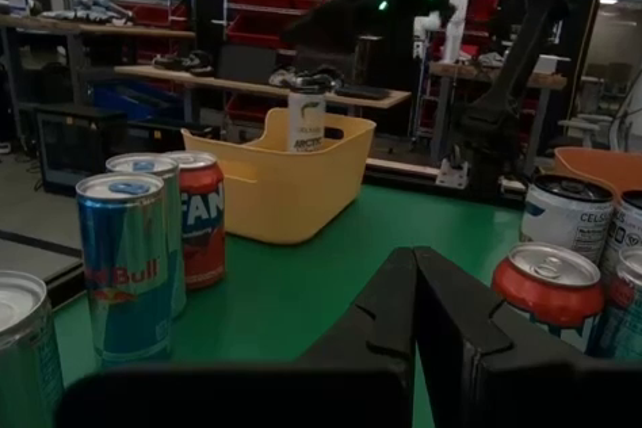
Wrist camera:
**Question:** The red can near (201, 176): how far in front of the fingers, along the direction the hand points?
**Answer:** Roughly 27.1 cm ahead of the tips.

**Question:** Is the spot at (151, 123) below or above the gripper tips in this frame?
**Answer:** The spot at (151, 123) appears above the gripper tips in the frame.

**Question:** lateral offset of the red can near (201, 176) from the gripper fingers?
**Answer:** Just about 15.9 cm left.

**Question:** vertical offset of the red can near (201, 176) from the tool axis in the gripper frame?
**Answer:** In the tool frame, the vertical correction needed to align with the red can near (201, 176) is 6.3 cm down.

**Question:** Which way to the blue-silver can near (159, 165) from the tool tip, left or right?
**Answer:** Looks like left.

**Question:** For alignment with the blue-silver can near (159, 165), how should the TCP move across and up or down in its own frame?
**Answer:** Move the gripper 17.6 cm left and 4.2 cm down.

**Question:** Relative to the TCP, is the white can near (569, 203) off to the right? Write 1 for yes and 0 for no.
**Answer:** 1

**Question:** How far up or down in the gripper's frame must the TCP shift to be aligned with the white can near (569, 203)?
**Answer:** In gripper coordinates, the vertical correction needed to align with the white can near (569, 203) is 5.1 cm down.

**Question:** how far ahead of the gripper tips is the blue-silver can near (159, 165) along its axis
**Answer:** Around 23.3 cm to go.

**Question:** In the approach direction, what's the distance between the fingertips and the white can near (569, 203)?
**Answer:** Roughly 17.4 cm.

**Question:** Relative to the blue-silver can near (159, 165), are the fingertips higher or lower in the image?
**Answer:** The fingertips are lower in the image.

